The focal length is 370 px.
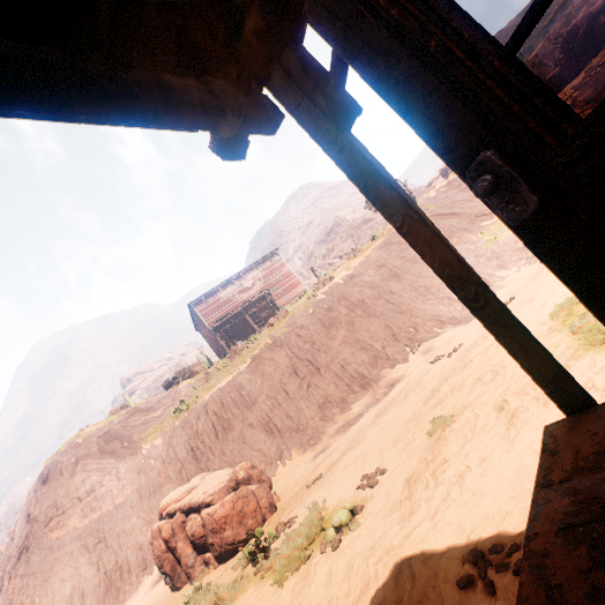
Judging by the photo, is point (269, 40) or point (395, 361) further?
point (395, 361)

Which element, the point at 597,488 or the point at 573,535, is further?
the point at 597,488

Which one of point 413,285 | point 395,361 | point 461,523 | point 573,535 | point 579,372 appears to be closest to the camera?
point 573,535

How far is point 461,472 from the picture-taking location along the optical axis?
14.1ft

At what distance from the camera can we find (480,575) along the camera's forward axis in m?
2.70

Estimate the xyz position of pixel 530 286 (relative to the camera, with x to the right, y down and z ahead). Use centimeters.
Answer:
(629, -41, 1022)

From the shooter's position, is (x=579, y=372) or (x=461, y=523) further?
(x=579, y=372)

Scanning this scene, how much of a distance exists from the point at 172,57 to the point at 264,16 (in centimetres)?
56

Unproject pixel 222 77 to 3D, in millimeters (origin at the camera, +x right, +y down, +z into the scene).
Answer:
(-497, -1385, 2339)

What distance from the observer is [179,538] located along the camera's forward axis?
9172 mm

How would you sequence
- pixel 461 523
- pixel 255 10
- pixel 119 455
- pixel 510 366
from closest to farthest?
pixel 255 10 → pixel 461 523 → pixel 510 366 → pixel 119 455

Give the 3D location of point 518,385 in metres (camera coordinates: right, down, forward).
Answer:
(3.11, 1.19, 5.27)

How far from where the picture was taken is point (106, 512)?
15.7 meters

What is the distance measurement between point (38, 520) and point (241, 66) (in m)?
22.6

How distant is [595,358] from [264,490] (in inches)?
313

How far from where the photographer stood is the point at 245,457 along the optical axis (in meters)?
14.4

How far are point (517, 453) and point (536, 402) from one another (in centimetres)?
103

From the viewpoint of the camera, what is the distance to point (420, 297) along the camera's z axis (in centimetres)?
1650

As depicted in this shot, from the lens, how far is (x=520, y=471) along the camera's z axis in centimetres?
352

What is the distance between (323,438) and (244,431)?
378 centimetres

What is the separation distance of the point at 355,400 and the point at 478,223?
445 inches

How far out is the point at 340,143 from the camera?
225 centimetres

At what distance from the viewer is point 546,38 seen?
5735 centimetres
